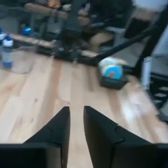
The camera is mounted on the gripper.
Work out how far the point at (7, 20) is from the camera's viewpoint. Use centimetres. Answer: Approx. 396.2 centimetres
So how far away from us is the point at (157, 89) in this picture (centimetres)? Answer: Approx. 83.0 centimetres
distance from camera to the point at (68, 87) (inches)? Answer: Approx. 21.1 inches
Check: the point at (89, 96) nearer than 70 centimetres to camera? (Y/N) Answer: Y
